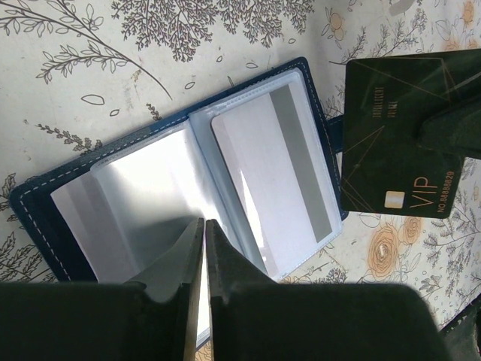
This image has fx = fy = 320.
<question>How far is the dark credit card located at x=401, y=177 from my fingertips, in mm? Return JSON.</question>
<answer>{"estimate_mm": 102}</answer>
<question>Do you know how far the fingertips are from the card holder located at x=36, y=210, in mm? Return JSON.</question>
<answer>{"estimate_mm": 70}</answer>
